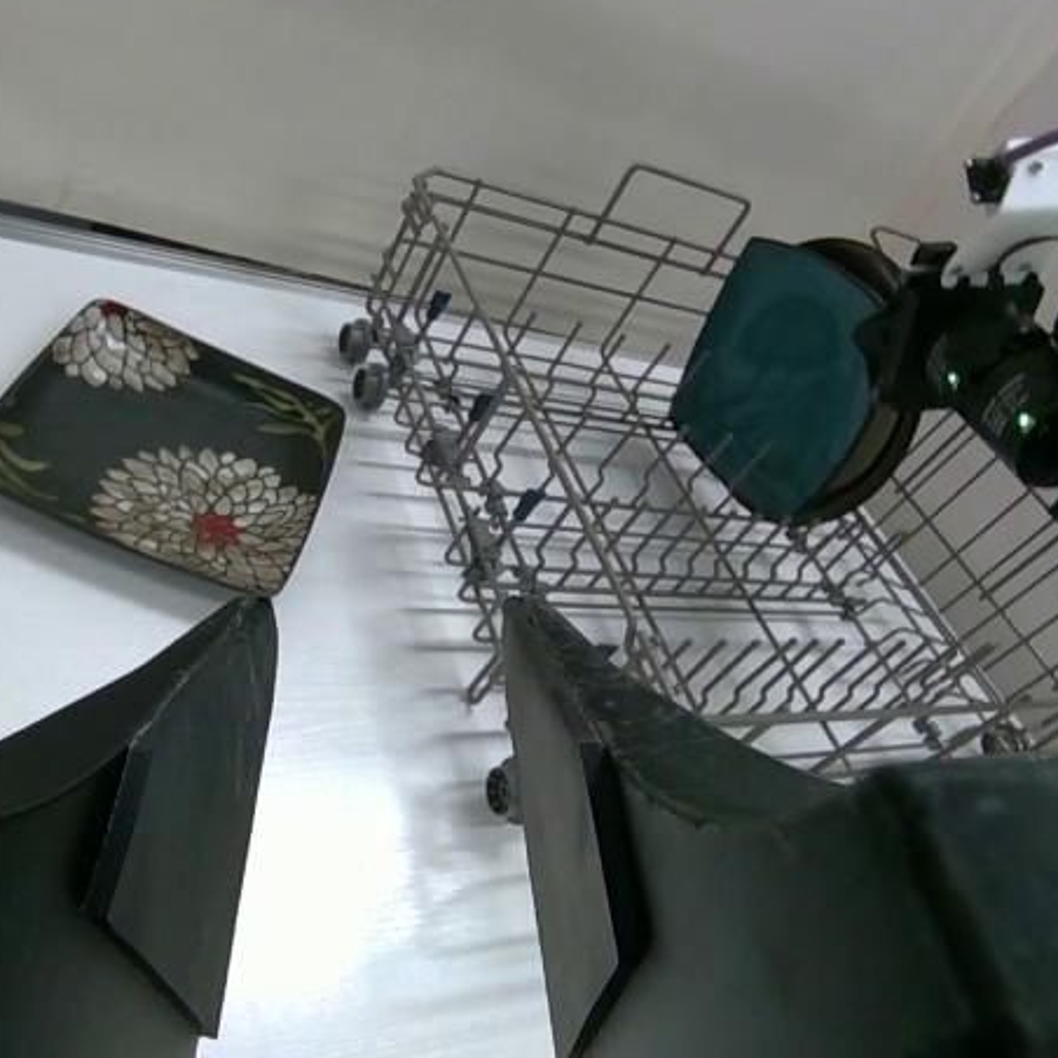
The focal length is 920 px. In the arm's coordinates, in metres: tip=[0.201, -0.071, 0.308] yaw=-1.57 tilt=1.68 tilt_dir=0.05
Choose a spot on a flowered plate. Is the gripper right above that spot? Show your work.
Flowered plate: at (141, 436)
Going straight down, the gripper lands: below the picture
Error right in the picture ≈ -0.057 m
Error up in the picture ≈ 0.338 m
Picture right, in the arm's axes = (cos(yaw), sin(yaw)) = (cos(-1.57), sin(-1.57)) = (0.001, -1.000)
Picture up, in the arm's axes = (-sin(yaw), cos(yaw)) = (1.000, 0.001)
Move = error right × picture right + error up × picture up = -0.057 × (0.001, -1.000) + 0.338 × (1.000, 0.001) = (0.338, 0.057) m
New position = tip + move = (0.201, -0.071) + (0.338, 0.057) = (0.539, -0.014) m
Distance to move = √(0.338² + 0.057²) = 0.343 m
Lined up (within 0.02 m)? 0.343 ≥ 0.02, so no
